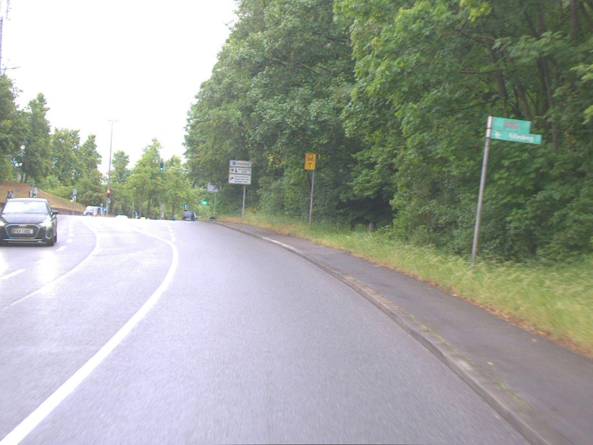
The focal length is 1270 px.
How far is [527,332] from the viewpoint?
14165 mm

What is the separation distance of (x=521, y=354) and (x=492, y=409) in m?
2.99

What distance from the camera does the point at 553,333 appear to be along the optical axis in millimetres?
13749

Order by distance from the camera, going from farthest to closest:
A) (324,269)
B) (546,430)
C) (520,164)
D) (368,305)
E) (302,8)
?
(302,8) > (324,269) > (520,164) > (368,305) > (546,430)

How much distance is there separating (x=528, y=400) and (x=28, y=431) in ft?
11.9

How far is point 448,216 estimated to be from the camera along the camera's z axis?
3153 cm

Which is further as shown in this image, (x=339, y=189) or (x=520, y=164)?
(x=339, y=189)

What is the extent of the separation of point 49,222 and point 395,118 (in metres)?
12.1

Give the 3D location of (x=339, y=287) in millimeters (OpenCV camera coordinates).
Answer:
(735, 1116, 21855)

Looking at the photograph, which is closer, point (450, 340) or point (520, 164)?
point (450, 340)

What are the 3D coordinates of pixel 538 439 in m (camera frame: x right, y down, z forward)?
(1.52, 1.35, 7.98)

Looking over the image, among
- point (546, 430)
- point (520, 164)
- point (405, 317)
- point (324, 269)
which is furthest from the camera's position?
point (324, 269)

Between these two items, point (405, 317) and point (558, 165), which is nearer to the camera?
point (405, 317)

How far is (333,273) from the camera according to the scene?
85.5 feet

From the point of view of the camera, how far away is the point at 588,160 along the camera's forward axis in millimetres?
23932

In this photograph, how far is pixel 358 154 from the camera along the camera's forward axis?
5217 cm

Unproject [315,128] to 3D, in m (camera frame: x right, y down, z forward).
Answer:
(0.72, -3.57, 48.45)

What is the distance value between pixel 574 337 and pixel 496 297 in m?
4.41

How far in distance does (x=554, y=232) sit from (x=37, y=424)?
1753cm

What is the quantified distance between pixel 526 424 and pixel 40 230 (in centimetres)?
3144

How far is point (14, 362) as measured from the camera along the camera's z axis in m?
11.8

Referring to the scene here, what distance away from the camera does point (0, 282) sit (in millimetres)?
22451

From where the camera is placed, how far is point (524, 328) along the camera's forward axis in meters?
14.8
